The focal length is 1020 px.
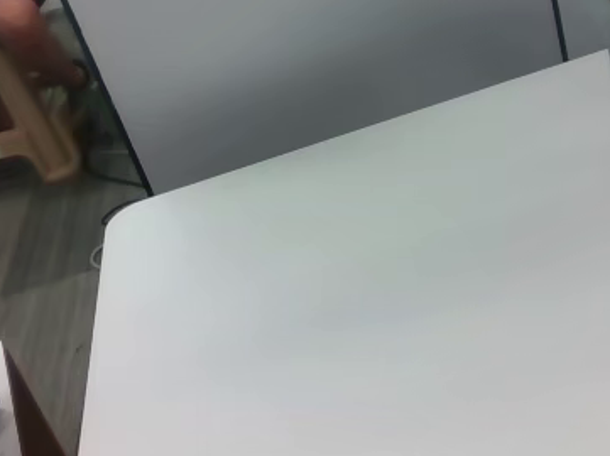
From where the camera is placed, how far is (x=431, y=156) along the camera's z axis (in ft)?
2.42

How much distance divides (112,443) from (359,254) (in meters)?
0.19

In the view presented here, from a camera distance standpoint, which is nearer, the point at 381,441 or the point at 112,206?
the point at 381,441

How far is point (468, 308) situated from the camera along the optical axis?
0.59 meters

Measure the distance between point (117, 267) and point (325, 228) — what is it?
0.16m

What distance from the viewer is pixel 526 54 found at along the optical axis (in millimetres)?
875

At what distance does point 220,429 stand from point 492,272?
183 mm

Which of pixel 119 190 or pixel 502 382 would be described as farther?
pixel 119 190

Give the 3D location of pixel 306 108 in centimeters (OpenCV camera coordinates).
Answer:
(0.1, -10.4, 89.1)

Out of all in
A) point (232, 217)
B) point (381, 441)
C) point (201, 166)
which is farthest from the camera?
point (201, 166)

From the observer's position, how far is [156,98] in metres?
0.88

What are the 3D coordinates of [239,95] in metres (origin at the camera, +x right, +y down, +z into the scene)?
(-0.057, -0.115, 0.880)

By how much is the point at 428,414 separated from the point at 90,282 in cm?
160.4

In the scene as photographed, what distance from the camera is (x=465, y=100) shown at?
2.582 ft

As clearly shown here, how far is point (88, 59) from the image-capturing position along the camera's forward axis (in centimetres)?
85.9

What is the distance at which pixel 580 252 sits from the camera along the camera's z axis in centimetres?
60.2

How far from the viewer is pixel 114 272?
740mm

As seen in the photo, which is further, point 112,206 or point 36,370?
point 112,206

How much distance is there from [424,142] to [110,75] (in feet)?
0.93

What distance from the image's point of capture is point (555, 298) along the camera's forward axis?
57.8cm

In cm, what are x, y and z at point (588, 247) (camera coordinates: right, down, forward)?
(16.6, 1.1, 60.3)

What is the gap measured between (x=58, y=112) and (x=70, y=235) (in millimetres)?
384

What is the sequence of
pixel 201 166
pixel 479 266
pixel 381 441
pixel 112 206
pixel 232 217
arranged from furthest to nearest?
pixel 112 206
pixel 201 166
pixel 232 217
pixel 479 266
pixel 381 441
